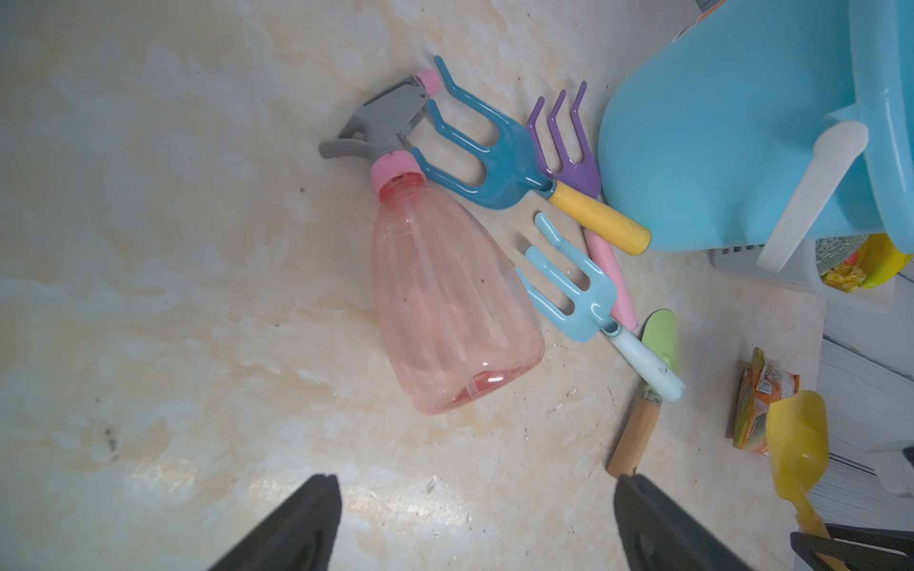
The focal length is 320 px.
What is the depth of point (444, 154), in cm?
23.2
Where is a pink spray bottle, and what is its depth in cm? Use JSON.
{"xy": [458, 319], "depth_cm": 15.0}
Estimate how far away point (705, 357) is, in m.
0.404
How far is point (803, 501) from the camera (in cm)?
27.2
